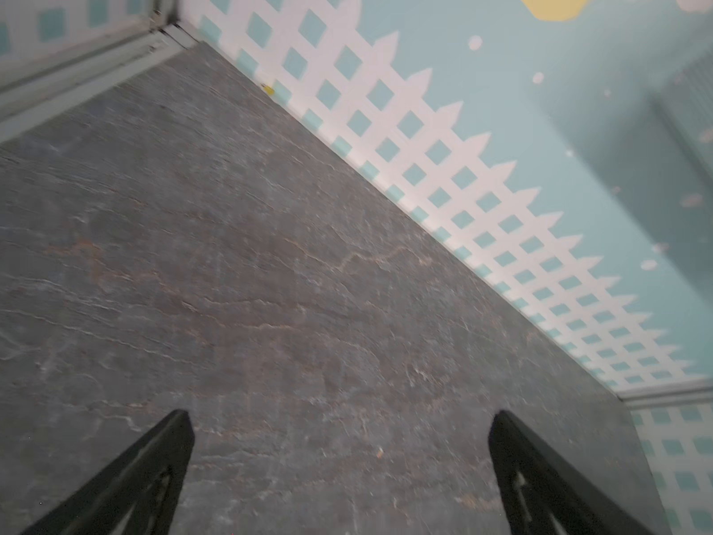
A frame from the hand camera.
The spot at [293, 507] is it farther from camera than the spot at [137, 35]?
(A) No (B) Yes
A

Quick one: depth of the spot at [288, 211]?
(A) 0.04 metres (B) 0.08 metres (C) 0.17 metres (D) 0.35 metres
D

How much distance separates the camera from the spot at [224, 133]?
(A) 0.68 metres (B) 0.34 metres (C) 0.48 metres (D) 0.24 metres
B

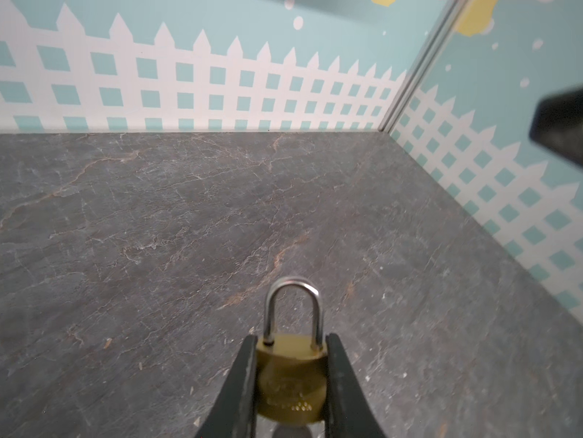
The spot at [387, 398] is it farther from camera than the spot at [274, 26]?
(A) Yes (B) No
B

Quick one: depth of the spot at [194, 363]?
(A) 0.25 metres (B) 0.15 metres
A

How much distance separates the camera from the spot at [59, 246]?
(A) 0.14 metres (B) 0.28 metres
B

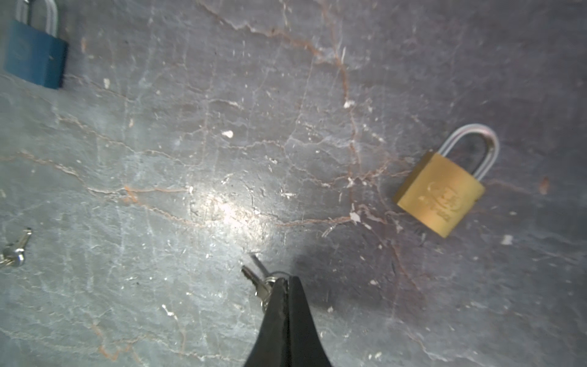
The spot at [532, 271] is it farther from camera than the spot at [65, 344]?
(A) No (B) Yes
A

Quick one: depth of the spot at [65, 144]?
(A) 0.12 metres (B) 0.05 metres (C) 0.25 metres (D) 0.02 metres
A

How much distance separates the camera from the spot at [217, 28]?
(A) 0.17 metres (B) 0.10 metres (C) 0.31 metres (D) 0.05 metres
B

